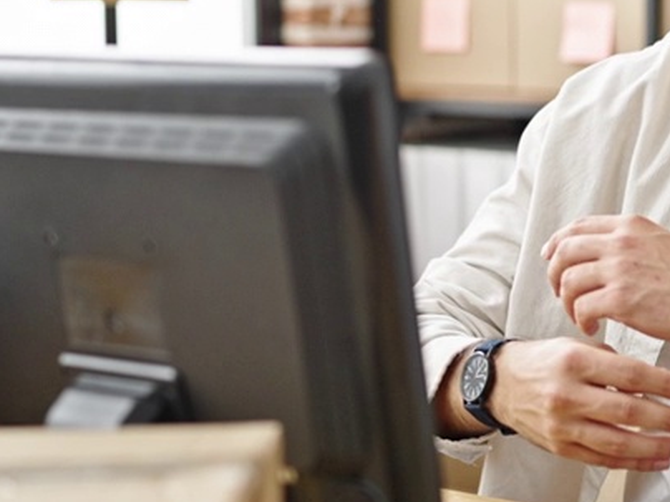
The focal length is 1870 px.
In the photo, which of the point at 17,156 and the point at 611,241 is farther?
the point at 611,241

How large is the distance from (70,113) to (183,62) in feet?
0.27

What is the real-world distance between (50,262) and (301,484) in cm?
20

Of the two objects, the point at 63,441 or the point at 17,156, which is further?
the point at 17,156

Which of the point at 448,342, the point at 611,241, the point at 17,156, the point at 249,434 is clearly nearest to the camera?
the point at 249,434

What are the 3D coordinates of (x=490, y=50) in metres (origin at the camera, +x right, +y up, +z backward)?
(0.28, 0.37, -3.40)

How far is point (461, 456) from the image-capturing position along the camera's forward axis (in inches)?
68.3

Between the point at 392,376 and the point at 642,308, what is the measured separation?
45cm

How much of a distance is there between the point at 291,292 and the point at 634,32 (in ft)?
7.60

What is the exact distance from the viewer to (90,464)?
0.87 meters

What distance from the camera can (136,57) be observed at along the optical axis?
1.05 m

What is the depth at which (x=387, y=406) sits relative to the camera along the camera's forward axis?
0.99 m

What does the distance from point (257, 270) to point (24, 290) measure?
0.20 m

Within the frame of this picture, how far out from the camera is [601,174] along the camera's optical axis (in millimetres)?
1843

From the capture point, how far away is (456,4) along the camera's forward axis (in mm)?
3438

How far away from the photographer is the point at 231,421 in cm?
104

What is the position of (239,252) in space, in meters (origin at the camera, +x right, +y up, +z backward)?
(-0.05, 0.00, -0.99)

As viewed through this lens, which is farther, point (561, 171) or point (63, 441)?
point (561, 171)

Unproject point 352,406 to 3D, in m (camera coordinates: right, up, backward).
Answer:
(0.01, -0.08, -1.00)

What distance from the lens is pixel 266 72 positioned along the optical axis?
97 centimetres

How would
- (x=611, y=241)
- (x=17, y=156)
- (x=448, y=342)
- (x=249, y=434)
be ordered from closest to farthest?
(x=249, y=434)
(x=17, y=156)
(x=611, y=241)
(x=448, y=342)

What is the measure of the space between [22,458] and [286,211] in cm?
18

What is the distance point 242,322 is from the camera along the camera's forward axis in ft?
3.31
